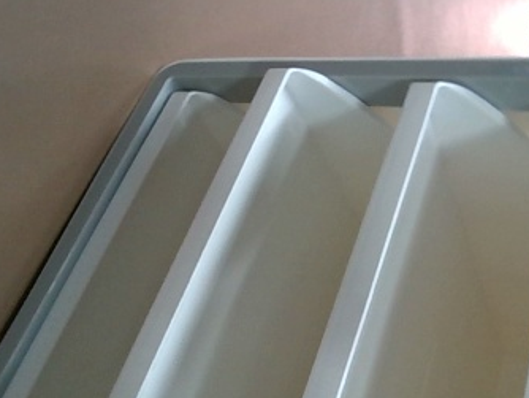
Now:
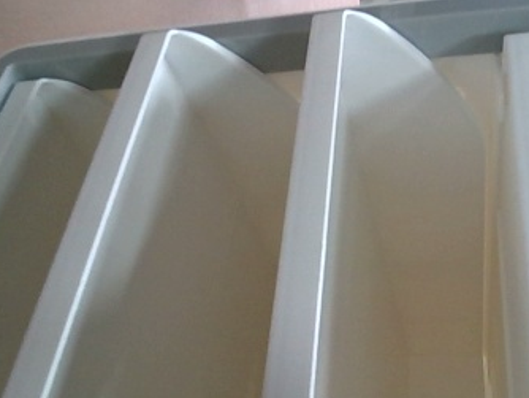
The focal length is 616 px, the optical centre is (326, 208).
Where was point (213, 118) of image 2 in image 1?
[320, 140]
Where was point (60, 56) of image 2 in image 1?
[207, 75]
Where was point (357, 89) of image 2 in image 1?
[443, 133]
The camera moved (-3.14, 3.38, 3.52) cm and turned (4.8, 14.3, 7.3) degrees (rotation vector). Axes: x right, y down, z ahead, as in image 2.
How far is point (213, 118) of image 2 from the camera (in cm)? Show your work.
Match in image 1: (320, 140)
Lens distortion: small
With the camera's turn undone = (320, 140) rotated by (-4.8, -14.3, -7.3) degrees = (158, 202)
Shift in y = 202 - 118 = 84 px
Pixels from centre = 202 - 208 = -6 px
Depth = (focal length · move down - pixels from centre · move ahead) / shift = (616 · 3.38 - (-6) · 3.52) / 84 = (2082.08 - (-21.12)) / 84 = 2103.2 / 84 = 25.0 cm
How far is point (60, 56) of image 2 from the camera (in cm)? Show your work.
Match in image 1: (207, 75)
Lens distortion: small
With the camera's turn undone = (207, 75) rotated by (-4.8, -14.3, -7.3) degrees = (25, 147)
Shift in y = 147 - 56 = 91 px
Pixels from centre = 147 - 208 = -61 px
Depth = (focal length · move down - pixels from centre · move ahead) / shift = (616 · 3.38 - (-61) · 3.52) / 91 = (2082.08 - (-214.72)) / 91 = 2296.8 / 91 = 25.2 cm
